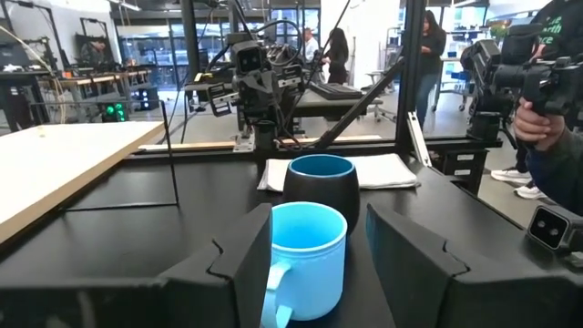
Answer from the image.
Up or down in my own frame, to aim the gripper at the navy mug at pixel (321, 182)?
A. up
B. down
B
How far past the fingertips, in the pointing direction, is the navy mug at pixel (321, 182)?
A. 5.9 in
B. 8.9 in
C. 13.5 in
B
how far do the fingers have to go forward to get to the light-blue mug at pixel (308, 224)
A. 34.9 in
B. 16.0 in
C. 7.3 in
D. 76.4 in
C
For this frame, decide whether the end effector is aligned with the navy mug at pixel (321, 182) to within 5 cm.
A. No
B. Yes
A
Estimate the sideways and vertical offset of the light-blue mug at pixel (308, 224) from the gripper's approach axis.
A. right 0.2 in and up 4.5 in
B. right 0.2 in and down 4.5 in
B
